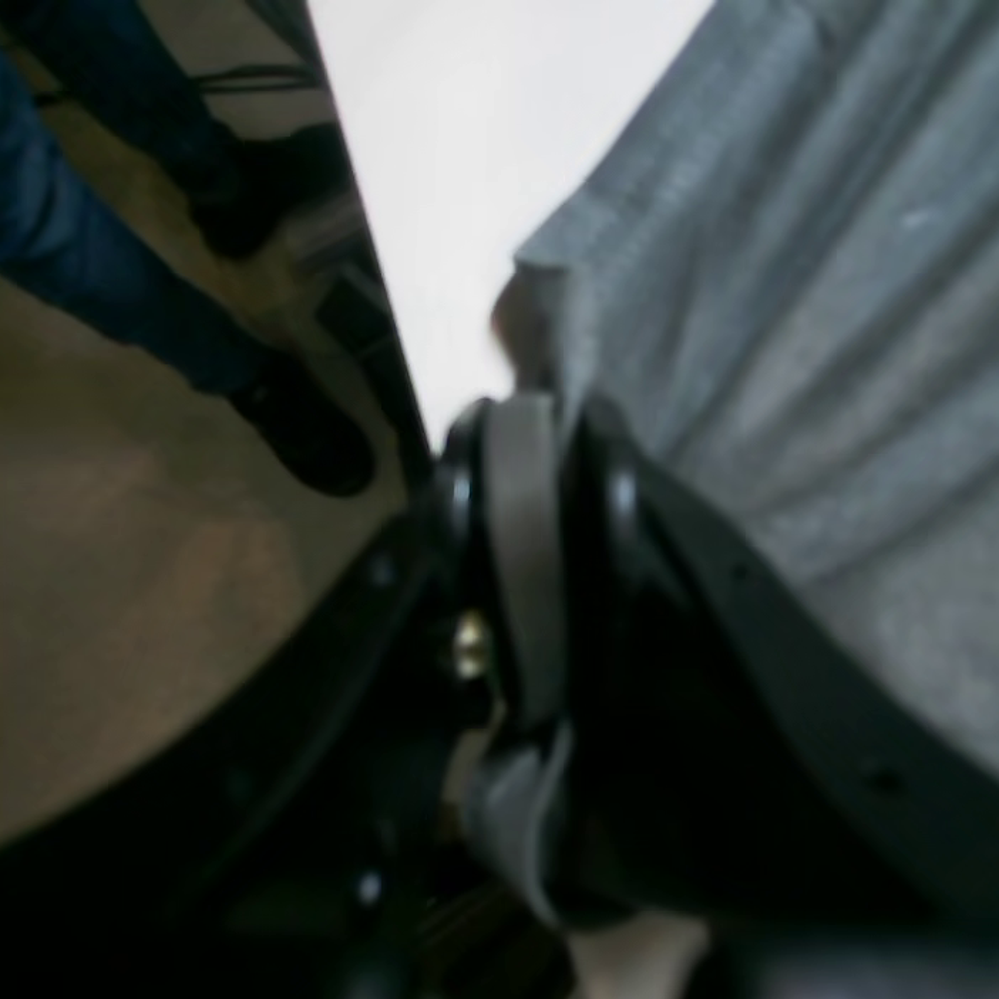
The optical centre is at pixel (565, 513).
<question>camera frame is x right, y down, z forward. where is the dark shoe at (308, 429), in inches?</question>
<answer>(-12.2, -4.0, 36.8)</answer>
